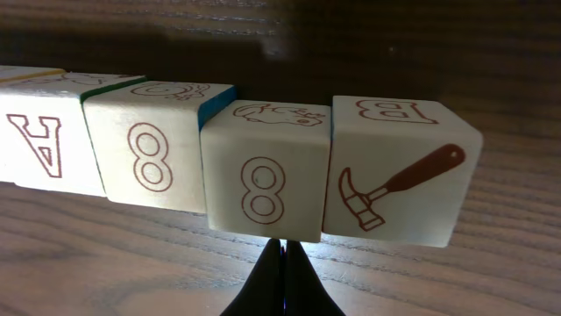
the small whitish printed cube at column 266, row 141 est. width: 2.9 centimetres.
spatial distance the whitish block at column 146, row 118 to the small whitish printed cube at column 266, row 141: 2.8 centimetres.
